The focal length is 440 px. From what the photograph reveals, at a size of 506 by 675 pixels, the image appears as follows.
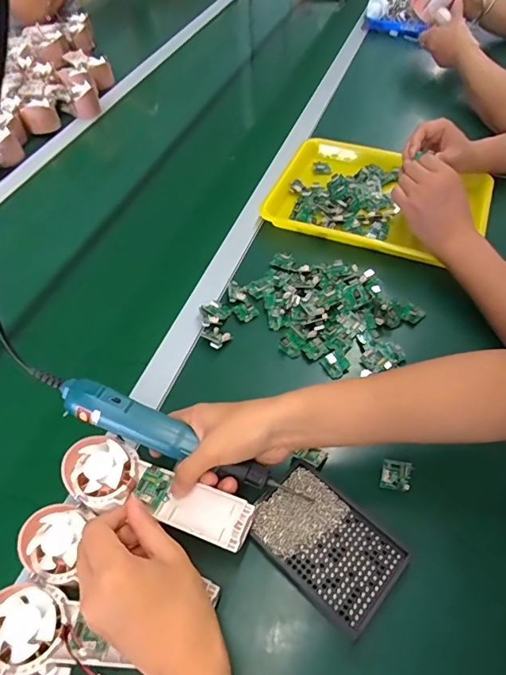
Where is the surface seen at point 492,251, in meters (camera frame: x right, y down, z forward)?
(0.302, -0.107, 0.546)

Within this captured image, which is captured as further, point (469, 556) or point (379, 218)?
point (379, 218)

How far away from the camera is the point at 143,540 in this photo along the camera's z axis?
0.34 meters

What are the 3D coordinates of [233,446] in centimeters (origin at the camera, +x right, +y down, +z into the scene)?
(-1.6, 9.3, 37.5)

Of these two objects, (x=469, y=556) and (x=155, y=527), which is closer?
(x=155, y=527)

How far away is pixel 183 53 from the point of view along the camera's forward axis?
1366 millimetres

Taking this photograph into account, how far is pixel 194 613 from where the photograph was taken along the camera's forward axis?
0.31 metres

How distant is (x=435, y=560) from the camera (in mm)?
413

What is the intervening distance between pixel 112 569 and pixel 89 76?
1001 millimetres

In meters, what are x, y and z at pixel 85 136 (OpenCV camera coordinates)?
(-0.361, -0.434, 0.984)

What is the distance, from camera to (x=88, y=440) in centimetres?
41.8

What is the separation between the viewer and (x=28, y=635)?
343 mm

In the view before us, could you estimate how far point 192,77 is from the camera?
4.693 ft

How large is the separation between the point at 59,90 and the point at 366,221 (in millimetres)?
692

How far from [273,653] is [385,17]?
1.34 m

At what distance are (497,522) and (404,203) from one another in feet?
1.33

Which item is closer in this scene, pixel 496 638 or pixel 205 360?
pixel 496 638

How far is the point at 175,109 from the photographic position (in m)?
1.47

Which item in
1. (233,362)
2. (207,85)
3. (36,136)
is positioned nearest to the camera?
(233,362)

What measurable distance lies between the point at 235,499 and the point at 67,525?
150 mm

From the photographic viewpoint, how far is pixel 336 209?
0.70m

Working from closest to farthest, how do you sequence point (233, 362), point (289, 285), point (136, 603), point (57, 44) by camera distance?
point (136, 603) < point (233, 362) < point (289, 285) < point (57, 44)

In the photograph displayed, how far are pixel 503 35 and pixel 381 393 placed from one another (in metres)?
1.23
